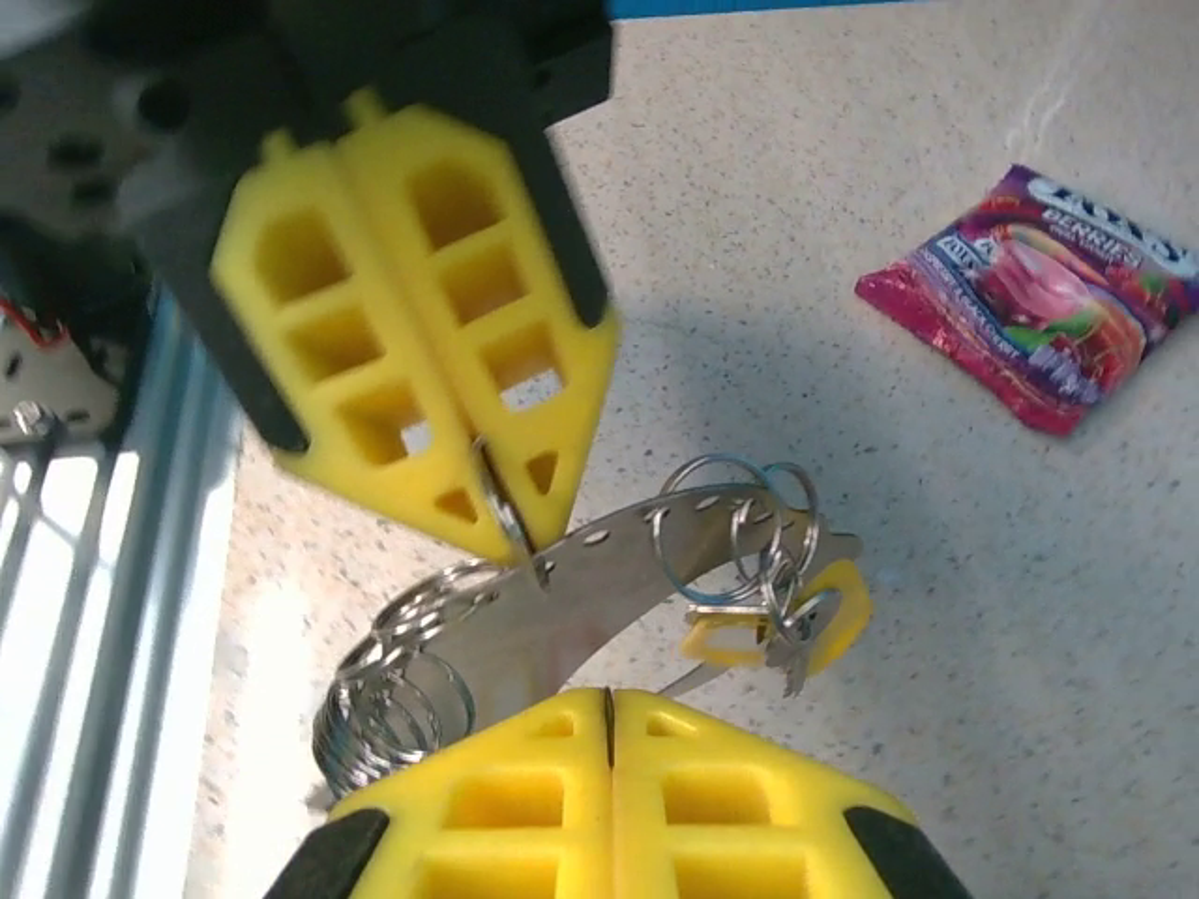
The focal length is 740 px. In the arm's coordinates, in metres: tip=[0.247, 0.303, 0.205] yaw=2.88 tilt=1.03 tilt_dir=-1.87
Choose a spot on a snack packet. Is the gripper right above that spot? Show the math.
Snack packet: at (1042, 291)
Spot straight below the gripper: (579, 855)
Gap right in the image ≈ 0.229 m
Gap up in the image ≈ 0.246 m
Image right, in the arm's axes = (cos(yaw), sin(yaw)) = (cos(2.88), sin(2.88)) = (-0.966, 0.259)
Image up, in the arm's axes = (-sin(yaw), cos(yaw)) = (-0.259, -0.966)
Move = gap right * image right + gap up * image up = 0.229 * (-0.966, 0.259) + 0.246 * (-0.259, -0.966) = (-0.285, -0.178) m
New position = tip + move = (0.247, 0.303) + (-0.285, -0.178) = (-0.038, 0.125) m
Distance to move = sqrt((-0.285)^2 + (-0.178)^2) = 0.336 m
Lined up (within 0.02 m)? 0.336 >= 0.02, so no
